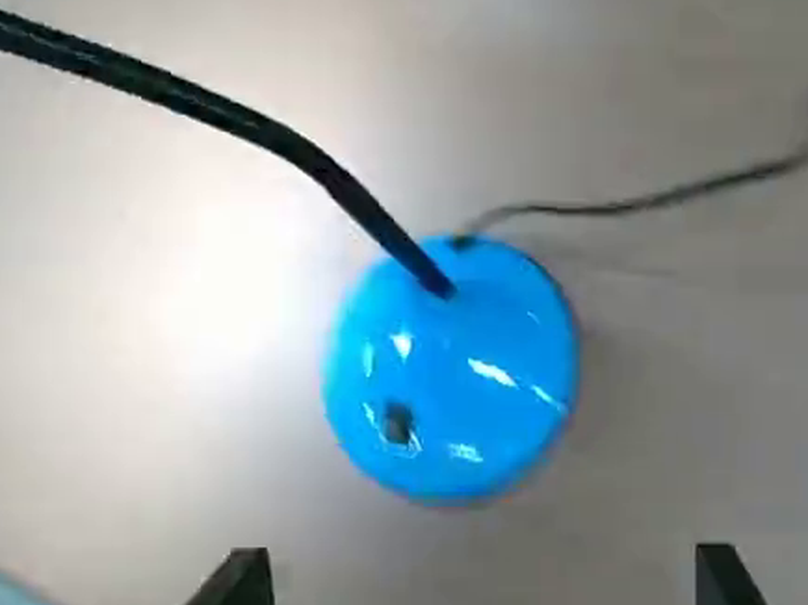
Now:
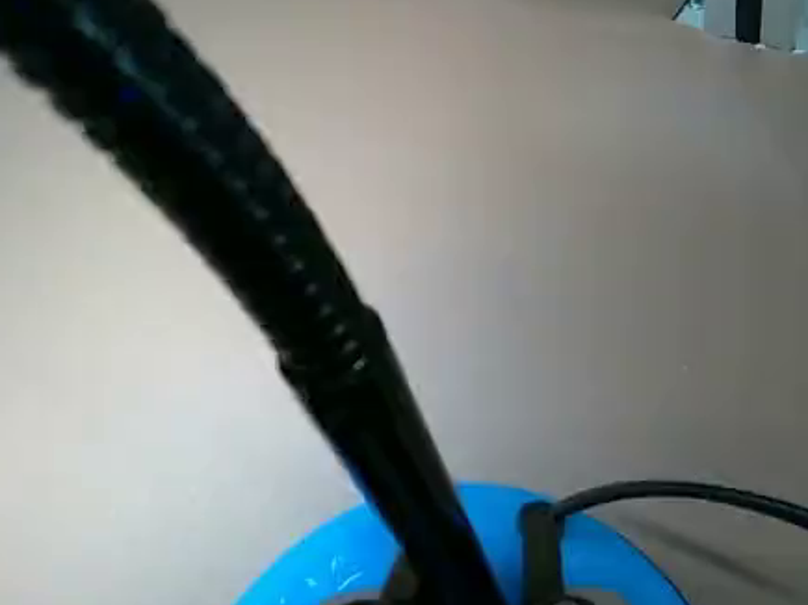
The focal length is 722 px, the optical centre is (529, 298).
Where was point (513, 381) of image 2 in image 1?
[437, 184]
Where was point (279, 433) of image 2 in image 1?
[319, 241]
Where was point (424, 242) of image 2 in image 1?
[369, 115]
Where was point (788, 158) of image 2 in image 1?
[571, 17]
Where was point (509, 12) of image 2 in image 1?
out of view
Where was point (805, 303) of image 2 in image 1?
[584, 107]
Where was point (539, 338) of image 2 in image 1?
[446, 158]
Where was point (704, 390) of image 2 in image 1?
[535, 167]
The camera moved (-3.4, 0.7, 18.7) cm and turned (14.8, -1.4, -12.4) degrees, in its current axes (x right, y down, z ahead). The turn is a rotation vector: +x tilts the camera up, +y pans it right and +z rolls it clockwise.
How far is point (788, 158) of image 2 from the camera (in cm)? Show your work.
Same point in image 1: (571, 17)
Lens distortion: small
With the camera's turn undone = (571, 17) rotated by (-14.8, 1.4, 12.4) degrees = (622, 231)
Disparity in x = 622 − 788 = -166 px
Pixels from centre = 622 − 529 = 93 px
Depth = (focal length × move right − pixels from centre × move ahead) ÷ disparity = (722 × (-3.4) − 93 × 18.7) ÷ (-166) = (-2454.8 − 1739.1) ÷ (-166) = -4193.9 ÷ (-166) = 25.3 cm
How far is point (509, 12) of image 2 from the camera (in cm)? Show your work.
Same point in image 1: out of view, so can't triangulate
Estimated depth ≈ 33.3 cm
